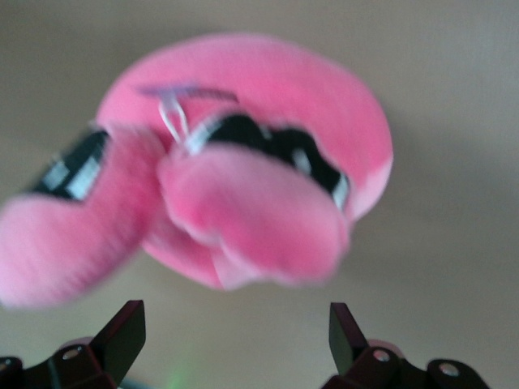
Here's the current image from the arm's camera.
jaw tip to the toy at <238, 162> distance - 107mm.
